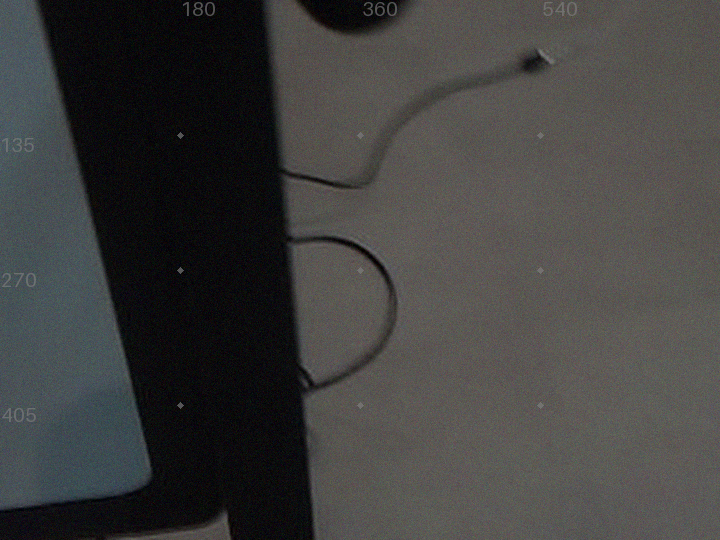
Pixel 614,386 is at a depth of 45 in.
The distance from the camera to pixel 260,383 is 9 in.
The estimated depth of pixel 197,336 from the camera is 8 in.
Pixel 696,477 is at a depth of 42 in.
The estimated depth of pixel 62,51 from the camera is 7 in.
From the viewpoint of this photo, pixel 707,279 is 50 in away.
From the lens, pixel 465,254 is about 51 in away.
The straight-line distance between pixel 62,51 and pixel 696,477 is 39 in.
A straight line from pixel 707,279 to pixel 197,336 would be 45 in long.
